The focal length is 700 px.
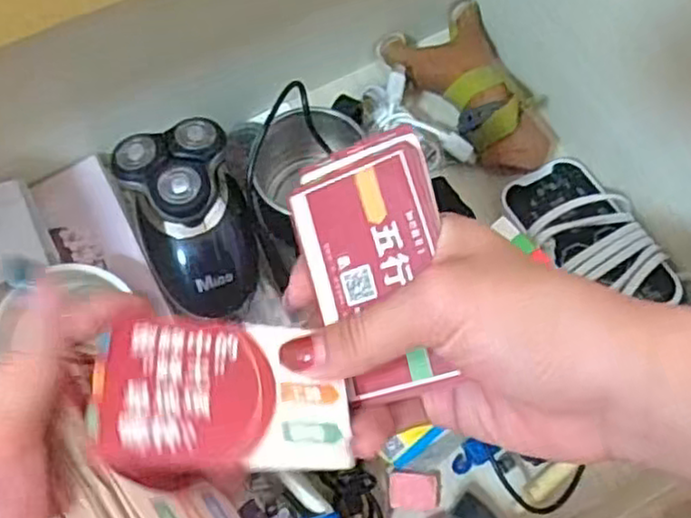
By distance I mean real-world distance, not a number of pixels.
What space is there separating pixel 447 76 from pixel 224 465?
0.294 m

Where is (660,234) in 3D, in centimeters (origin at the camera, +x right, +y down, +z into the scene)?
(17.3, -1.4, 38.6)

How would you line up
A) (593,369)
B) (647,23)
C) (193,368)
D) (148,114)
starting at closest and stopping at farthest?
(593,369), (193,368), (647,23), (148,114)

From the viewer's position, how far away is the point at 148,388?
0.216 meters

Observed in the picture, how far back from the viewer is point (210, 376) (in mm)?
225

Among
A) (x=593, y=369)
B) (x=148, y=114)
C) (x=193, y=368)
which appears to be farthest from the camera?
(x=148, y=114)

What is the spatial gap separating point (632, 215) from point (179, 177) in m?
0.246

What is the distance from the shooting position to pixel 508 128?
391mm

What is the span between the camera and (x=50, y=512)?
0.199 metres

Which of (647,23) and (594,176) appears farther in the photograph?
(594,176)

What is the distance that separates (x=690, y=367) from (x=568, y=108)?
0.841ft

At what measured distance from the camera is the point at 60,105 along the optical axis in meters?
0.393

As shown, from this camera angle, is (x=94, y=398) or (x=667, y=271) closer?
(x=94, y=398)

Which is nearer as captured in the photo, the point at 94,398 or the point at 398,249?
the point at 94,398

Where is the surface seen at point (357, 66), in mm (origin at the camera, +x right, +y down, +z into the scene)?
(8, -123, 449)

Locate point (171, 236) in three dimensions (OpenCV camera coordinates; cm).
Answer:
(-8.9, -1.1, 36.0)

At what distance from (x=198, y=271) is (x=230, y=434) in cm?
16.4

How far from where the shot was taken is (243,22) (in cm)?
43.3

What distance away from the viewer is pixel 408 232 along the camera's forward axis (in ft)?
0.778

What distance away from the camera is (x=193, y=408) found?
0.216m

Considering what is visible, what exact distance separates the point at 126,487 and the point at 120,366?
1.49 inches

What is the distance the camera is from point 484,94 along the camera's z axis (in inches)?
15.86

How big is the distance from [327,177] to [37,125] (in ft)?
0.706
